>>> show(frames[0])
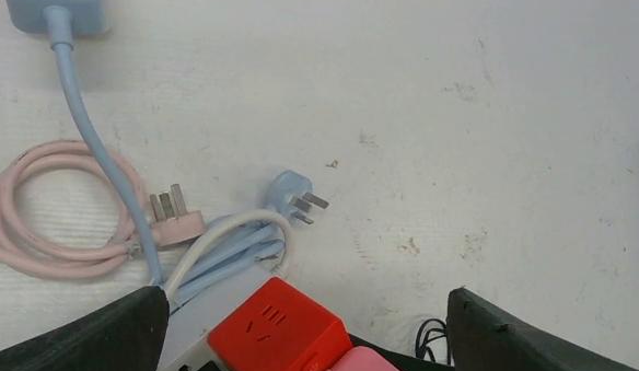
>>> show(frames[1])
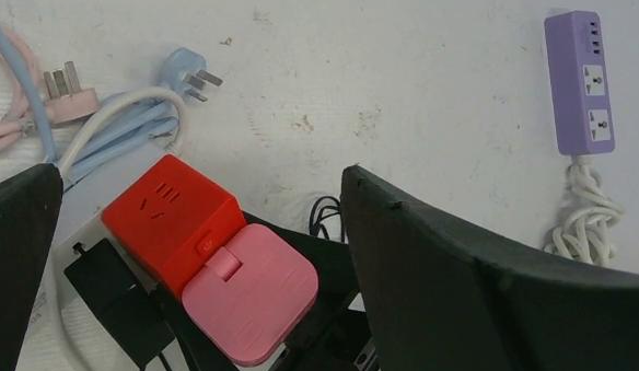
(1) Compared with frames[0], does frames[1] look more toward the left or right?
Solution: Right
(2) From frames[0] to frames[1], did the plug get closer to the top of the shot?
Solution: Yes
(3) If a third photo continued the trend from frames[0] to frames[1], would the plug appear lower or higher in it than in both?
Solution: Higher
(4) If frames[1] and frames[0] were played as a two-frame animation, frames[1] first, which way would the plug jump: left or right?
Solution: Right
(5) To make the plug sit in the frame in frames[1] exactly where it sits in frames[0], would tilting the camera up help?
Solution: Yes
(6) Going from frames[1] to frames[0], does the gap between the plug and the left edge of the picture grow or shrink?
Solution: Grow
